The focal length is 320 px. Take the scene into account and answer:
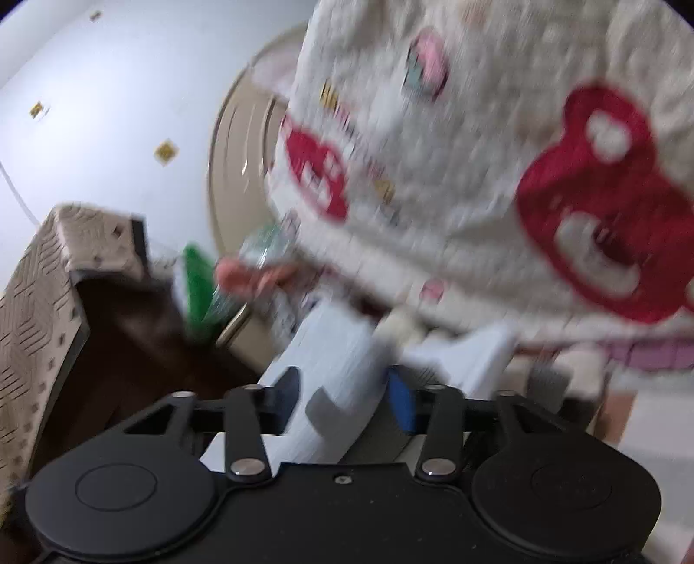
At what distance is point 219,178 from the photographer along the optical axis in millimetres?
1015

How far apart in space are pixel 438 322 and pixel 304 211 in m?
0.377

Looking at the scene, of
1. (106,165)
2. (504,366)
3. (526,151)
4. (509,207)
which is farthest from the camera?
(106,165)

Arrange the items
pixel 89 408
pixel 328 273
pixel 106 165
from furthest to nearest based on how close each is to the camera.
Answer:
pixel 106 165 → pixel 328 273 → pixel 89 408

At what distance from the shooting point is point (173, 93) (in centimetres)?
101.6

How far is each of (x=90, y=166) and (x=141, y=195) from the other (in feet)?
1.051

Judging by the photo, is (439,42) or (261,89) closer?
(439,42)

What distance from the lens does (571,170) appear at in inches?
7.85

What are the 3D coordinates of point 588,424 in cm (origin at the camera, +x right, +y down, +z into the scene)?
(23.2, 11.6, 22.4)

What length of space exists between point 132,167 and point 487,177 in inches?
49.68

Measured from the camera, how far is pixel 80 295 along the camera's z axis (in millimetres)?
361

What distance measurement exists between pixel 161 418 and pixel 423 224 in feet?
1.334

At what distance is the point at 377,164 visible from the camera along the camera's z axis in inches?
15.55

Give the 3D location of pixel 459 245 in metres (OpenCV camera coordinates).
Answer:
(0.154, -0.073, 0.405)

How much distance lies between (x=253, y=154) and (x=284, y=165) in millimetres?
444

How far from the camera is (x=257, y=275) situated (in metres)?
0.624

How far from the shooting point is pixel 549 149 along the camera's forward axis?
202 mm

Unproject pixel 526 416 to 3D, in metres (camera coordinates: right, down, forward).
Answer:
(0.052, 0.032, 0.076)

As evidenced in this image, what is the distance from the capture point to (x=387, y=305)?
609 millimetres

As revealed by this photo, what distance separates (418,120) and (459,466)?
0.320 meters

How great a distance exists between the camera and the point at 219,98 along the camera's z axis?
105.3 cm

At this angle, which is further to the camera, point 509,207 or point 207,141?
point 207,141

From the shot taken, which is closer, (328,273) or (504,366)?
(504,366)
